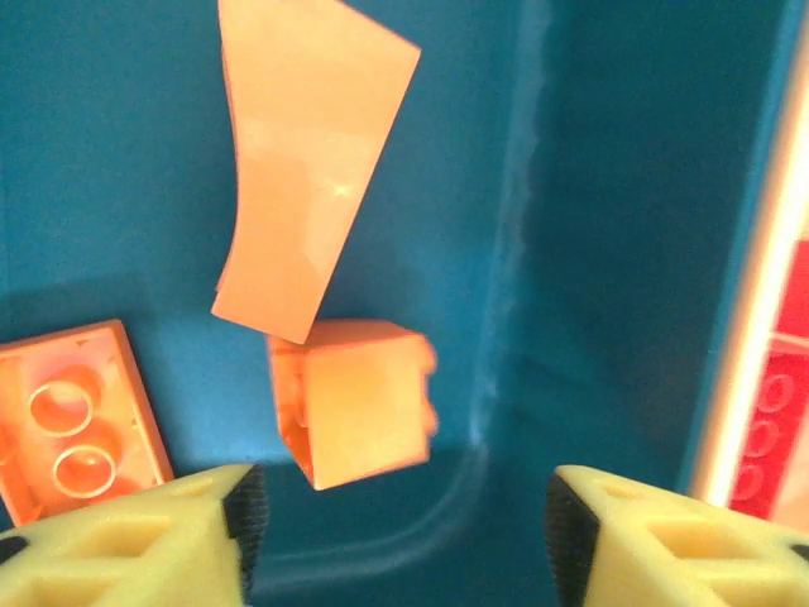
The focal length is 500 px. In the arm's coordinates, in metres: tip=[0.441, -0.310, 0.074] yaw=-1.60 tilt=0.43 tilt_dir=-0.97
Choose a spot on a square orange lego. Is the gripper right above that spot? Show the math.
Square orange lego: at (360, 405)
Where the gripper would land: (372, 438)
Gap right in the image ≈ -0.002 m
Gap up in the image ≈ 0.009 m
Image right, in the arm's axes = (cos(yaw), sin(yaw)) = (cos(-1.60), sin(-1.60)) = (-0.029, -1.000)
Image up, in the arm's axes = (-sin(yaw), cos(yaw)) = (1.000, -0.029)
Move = gap right * image right + gap up * image up = -0.002 * (-0.029, -1.000) + 0.009 * (1.000, -0.029) = (0.009, 0.002) m
Target = tip + move = (0.441, -0.310) + (0.009, 0.002) = (0.450, -0.308) m
Length of the move = sqrt(0.009^2 + 0.002^2) = 0.009 m
Lined up (within 0.02 m)? 0.009 < 0.02, so yes
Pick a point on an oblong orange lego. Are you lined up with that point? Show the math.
Oblong orange lego: at (76, 424)
Where the gripper would land: (372, 438)
Gap right in the image ≈ -0.064 m
Gap up in the image ≈ 0.006 m
Image right, in the arm's axes = (cos(yaw), sin(yaw)) = (cos(-1.60), sin(-1.60)) = (-0.029, -1.000)
Image up, in the arm's axes = (-sin(yaw), cos(yaw)) = (1.000, -0.029)
Move = gap right * image right + gap up * image up = -0.064 * (-0.029, -1.000) + 0.006 * (1.000, -0.029) = (0.008, 0.064) m
Target = tip + move = (0.441, -0.310) + (0.008, 0.064) = (0.449, -0.246) m
Length of the move = sqrt(0.008^2 + 0.064^2) = 0.064 m
Lined up (within 0.02 m)? 0.064 >= 0.02, so no
